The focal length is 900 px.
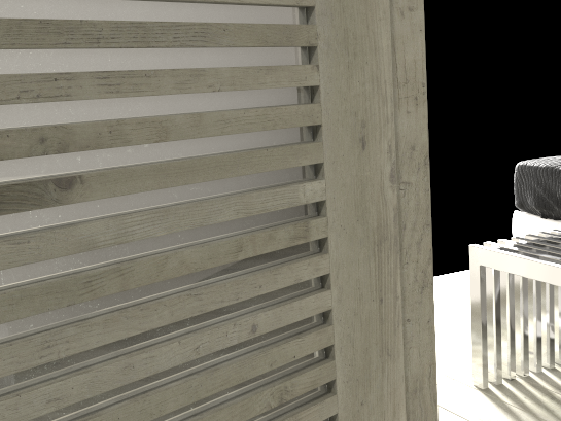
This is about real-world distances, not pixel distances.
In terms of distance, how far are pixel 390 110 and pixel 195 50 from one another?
46 cm

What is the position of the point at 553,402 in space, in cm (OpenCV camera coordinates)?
(99, 71, 317)

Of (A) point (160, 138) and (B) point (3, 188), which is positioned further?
(A) point (160, 138)

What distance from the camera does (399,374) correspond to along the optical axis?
1.78 metres

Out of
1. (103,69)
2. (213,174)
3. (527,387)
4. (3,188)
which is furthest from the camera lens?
(527,387)

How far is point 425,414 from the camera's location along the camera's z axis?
6.05 ft

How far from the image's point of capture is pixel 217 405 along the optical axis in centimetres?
146

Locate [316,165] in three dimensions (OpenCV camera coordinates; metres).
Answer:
(0.06, -0.08, 1.59)

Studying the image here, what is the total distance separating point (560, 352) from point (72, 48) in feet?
9.21

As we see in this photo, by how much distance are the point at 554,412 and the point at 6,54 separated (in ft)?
8.11

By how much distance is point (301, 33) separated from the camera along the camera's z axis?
1.51m

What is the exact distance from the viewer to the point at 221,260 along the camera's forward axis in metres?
1.42

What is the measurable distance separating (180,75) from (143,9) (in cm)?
10

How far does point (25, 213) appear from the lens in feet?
3.97

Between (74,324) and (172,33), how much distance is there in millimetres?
423

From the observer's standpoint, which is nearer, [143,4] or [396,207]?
[143,4]

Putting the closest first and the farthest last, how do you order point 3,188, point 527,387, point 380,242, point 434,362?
1. point 3,188
2. point 380,242
3. point 434,362
4. point 527,387

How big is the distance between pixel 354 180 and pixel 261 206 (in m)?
0.23

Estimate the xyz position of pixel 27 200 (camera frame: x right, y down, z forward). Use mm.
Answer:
(-305, -12, 1190)

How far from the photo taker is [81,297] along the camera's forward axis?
125 centimetres

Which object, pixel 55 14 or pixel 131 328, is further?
pixel 131 328

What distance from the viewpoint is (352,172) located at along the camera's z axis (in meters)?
1.63

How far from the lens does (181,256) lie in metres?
1.37
